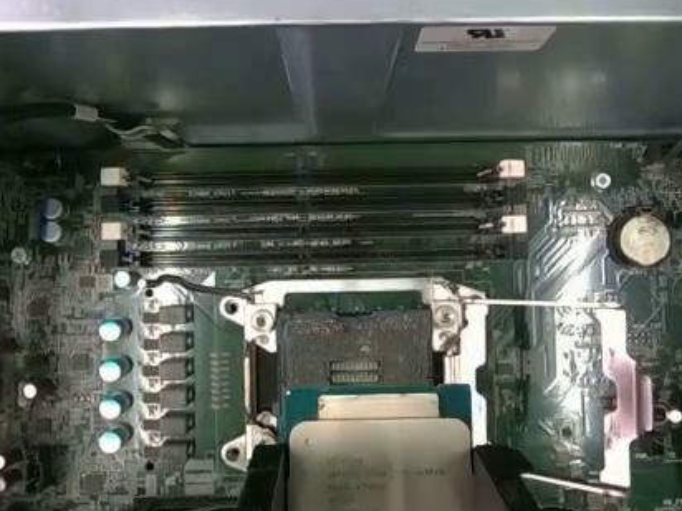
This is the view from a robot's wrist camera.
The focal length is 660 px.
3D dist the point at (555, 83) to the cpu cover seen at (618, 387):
9.9 cm.
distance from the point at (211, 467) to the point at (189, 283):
7.0 cm.
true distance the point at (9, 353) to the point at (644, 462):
24.9 cm.
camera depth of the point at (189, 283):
25.5 cm.
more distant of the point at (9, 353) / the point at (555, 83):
The point at (9, 353).
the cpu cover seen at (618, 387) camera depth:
21.1 cm.
